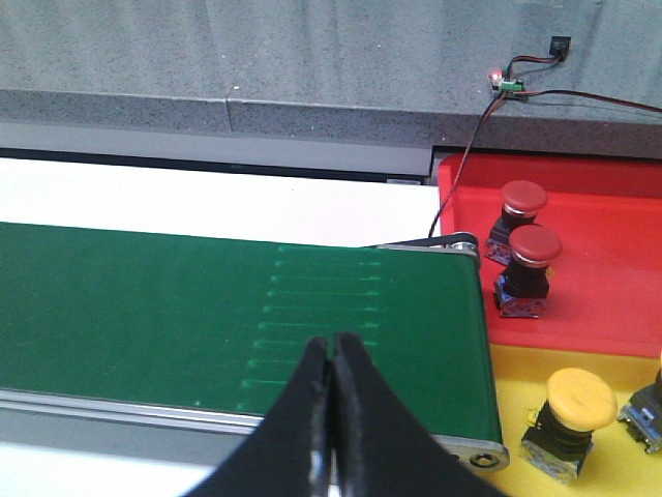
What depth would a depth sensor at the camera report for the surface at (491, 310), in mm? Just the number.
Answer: 439
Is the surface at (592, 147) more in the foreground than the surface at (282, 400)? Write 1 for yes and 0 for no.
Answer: 0
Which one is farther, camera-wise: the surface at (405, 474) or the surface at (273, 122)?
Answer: surface at (273, 122)
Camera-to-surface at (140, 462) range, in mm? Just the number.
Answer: 350
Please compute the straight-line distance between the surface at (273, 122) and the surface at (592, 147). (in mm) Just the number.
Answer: 324
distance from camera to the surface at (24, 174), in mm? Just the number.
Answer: 611
